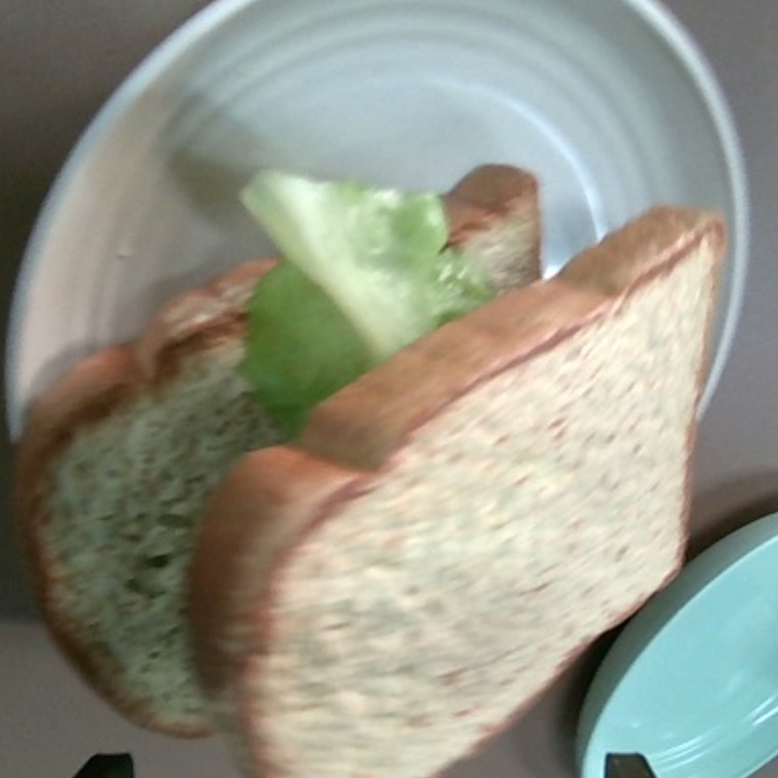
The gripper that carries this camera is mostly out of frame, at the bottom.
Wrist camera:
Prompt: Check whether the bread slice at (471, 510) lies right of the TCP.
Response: Yep.

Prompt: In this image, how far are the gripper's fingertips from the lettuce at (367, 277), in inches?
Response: 3.9 inches.

